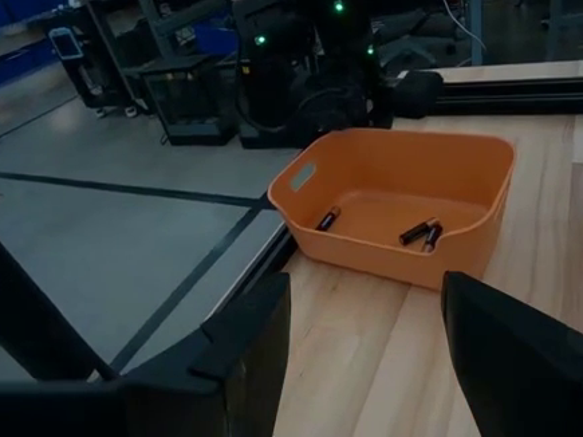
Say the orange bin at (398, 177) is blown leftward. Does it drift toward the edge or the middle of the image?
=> the middle
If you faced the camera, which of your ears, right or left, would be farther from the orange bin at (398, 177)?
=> right
